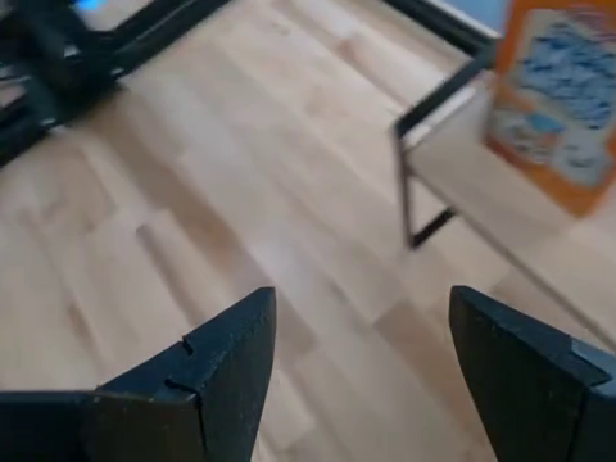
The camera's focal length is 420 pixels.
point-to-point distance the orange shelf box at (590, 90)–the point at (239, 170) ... 14 in
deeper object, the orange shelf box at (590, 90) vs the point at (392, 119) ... the point at (392, 119)
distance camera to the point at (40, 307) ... 18 in
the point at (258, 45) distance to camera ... 21 in
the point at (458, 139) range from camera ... 10 in
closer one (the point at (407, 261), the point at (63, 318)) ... the point at (407, 261)
